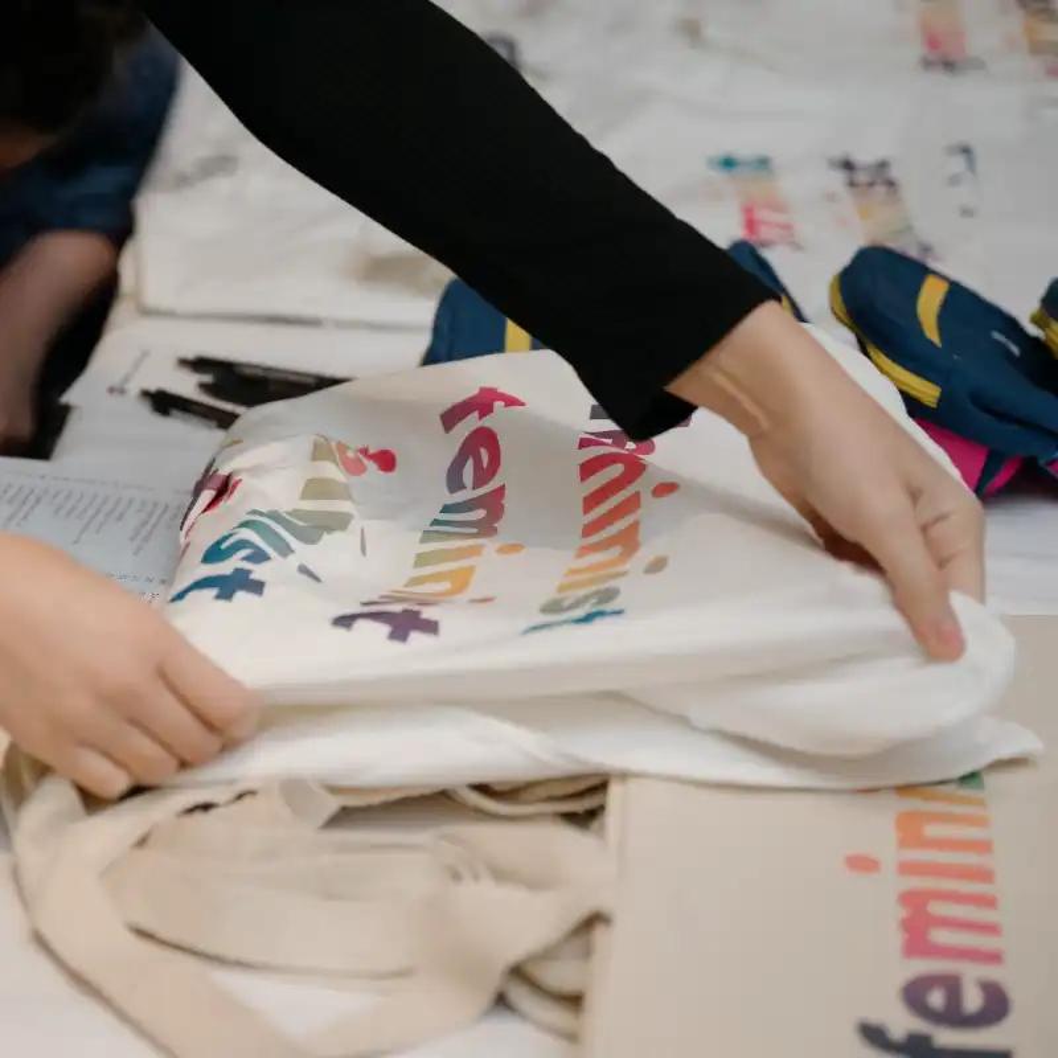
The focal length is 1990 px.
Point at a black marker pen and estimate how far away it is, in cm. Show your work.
Location: (258, 372)
Edge pixels: (177, 361), (349, 380)
Size in pixels = sqrt((349 - 177)^2 + (380 - 361)^2) = 173 px
True size: about 9.5 cm
Distance from the camera = focal length * true size / size in pixels = 1990 * 9.5 / 173 = 109.3 cm
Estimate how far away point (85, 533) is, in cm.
96.4
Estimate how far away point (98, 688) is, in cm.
71.8
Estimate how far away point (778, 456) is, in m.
0.824
